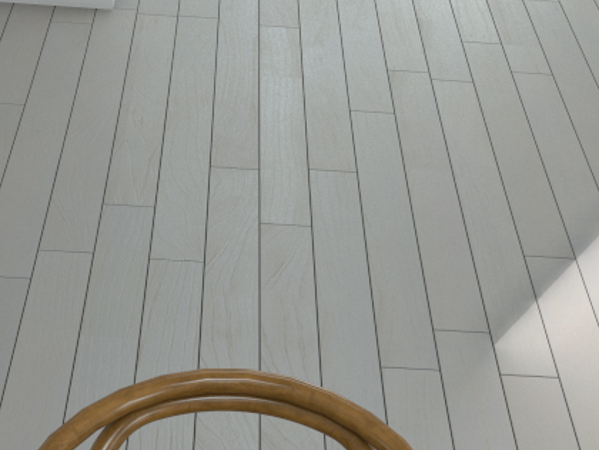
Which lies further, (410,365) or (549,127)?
(549,127)

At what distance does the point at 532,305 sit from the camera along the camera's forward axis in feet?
9.82

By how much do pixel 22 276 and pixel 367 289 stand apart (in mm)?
798

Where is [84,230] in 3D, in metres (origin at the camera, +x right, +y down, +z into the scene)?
(-0.52, 0.01, 3.06)

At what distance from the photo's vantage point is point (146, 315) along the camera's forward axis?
2832 millimetres

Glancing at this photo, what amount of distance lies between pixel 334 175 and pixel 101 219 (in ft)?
2.11

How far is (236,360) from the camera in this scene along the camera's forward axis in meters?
2.74

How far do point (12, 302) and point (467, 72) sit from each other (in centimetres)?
170

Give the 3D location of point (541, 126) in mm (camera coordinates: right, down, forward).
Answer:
(700, -286, 3663)

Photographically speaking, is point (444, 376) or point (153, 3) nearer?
point (444, 376)

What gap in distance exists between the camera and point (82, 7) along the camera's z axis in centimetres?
400

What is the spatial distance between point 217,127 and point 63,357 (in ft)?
3.30

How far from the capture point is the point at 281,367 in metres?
2.74

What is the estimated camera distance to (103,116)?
137 inches

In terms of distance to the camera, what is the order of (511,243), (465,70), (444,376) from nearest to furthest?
(444,376), (511,243), (465,70)

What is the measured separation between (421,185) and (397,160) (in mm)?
123

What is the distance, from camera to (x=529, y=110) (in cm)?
373

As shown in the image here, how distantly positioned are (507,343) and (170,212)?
0.89m

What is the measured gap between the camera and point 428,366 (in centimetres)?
279

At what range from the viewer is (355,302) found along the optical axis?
2939 mm

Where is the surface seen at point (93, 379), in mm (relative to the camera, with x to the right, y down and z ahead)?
(-429, 319, 2654)

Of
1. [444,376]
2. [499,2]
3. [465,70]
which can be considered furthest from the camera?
[499,2]

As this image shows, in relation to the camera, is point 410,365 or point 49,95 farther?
point 49,95
